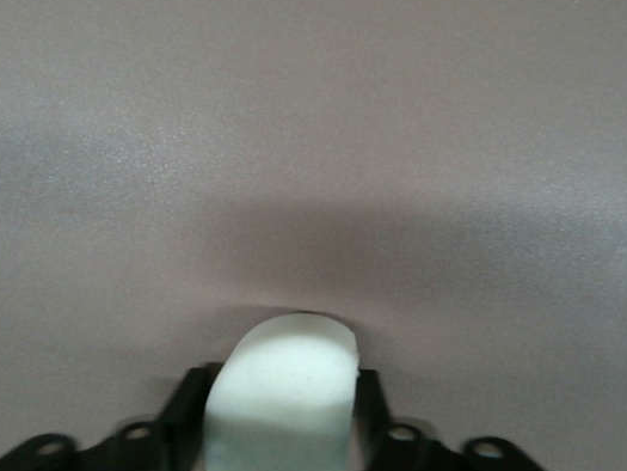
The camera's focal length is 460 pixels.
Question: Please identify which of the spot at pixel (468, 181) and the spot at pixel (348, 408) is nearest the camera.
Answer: spot at pixel (348, 408)

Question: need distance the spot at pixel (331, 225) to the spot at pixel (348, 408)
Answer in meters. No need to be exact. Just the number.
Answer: 0.06

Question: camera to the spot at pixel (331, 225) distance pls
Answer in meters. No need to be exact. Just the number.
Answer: 0.16

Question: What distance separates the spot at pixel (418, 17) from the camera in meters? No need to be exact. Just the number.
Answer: 0.15

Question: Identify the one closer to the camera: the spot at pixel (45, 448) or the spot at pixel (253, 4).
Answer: spot at pixel (45, 448)

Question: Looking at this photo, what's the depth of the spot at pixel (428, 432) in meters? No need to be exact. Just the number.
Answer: 0.12

